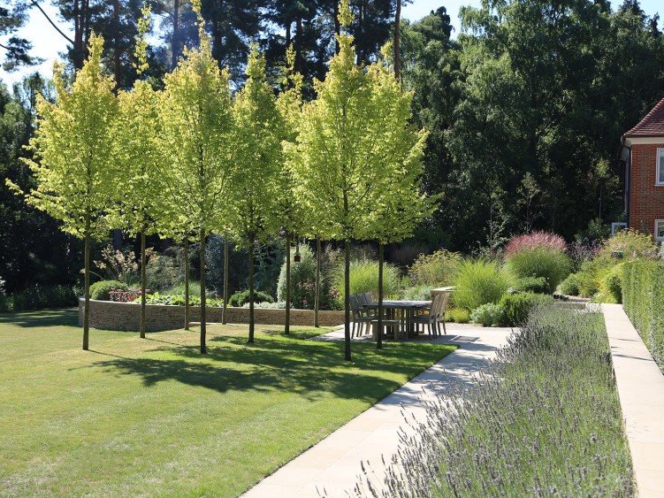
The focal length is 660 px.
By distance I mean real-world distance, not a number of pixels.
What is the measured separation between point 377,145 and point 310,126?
1.28m

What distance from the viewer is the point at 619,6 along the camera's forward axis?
143 ft

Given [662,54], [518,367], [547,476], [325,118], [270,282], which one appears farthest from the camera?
[662,54]

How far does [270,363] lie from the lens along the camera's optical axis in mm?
12018

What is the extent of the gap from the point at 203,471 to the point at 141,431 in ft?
5.52

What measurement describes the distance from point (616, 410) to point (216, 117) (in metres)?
8.96

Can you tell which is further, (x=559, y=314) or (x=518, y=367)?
(x=559, y=314)

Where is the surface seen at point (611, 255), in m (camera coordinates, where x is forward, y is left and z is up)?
(21.54, -9.11, -0.20)

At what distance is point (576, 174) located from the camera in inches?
1349

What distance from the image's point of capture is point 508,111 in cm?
3289

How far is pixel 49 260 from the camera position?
30.8m

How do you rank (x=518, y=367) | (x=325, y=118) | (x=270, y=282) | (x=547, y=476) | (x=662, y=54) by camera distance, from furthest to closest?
(x=662, y=54), (x=270, y=282), (x=325, y=118), (x=518, y=367), (x=547, y=476)

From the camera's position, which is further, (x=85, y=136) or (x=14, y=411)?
(x=85, y=136)

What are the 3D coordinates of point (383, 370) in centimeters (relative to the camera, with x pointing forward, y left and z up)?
(1114, -86, -204)

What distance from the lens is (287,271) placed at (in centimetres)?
1636

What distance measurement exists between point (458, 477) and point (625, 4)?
48.1 metres

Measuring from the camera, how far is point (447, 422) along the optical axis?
568 centimetres

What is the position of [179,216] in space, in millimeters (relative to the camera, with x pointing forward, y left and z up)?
(12944, 2993, 640)

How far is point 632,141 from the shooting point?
83.3 ft

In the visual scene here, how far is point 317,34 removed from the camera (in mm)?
34908

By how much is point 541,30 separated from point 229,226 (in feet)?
84.9

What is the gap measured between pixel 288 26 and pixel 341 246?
1252 centimetres

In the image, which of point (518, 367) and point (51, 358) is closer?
point (518, 367)
